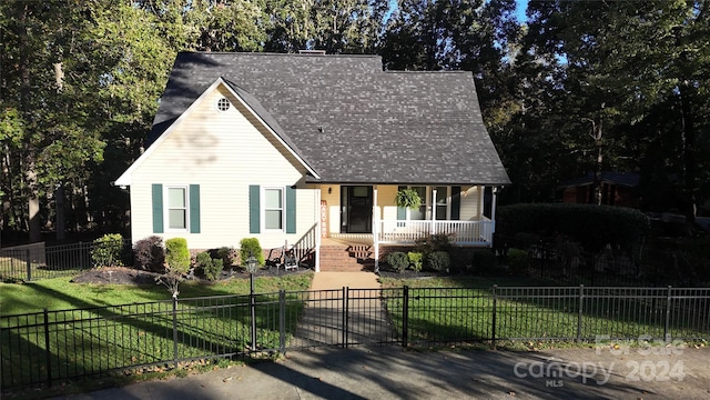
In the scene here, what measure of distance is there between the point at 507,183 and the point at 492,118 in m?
23.7

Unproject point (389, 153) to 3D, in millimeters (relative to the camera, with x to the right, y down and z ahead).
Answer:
(1337, -1762, 16656)

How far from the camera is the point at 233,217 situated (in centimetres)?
1545

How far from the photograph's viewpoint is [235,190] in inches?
604

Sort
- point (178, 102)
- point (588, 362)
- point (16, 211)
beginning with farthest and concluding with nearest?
point (16, 211) > point (178, 102) > point (588, 362)

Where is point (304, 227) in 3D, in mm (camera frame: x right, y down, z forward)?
(-1822, 981, 15711)

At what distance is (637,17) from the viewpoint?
58.9ft

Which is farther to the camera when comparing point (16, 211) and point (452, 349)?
point (16, 211)

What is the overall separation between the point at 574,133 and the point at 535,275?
53.5ft

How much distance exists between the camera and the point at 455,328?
946 centimetres

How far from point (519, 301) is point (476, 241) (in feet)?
13.9

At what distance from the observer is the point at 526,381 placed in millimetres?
7176

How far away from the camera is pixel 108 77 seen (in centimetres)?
2297

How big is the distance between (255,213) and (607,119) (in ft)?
69.1

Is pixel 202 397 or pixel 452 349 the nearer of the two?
pixel 202 397

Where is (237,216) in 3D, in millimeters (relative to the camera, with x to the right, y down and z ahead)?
(-4155, 571, 15453)

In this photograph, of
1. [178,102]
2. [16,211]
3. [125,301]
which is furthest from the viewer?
[16,211]

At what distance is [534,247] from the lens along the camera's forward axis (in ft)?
51.9

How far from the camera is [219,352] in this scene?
26.2 feet

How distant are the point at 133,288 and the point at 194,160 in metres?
4.75

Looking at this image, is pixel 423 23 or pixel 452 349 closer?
pixel 452 349

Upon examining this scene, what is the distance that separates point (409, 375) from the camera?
7.32m

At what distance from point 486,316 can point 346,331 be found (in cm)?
390
